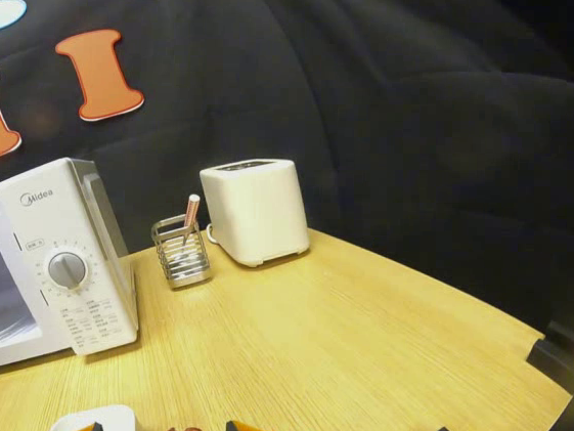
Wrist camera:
Looking through the camera, the point at (125, 78) is about 0.65 metres away.
The point at (41, 250) lies at a distance from the wooden table at (352, 338) of about 0.32 metres.
From the lens, the point at (59, 110) is about 0.59 metres away.
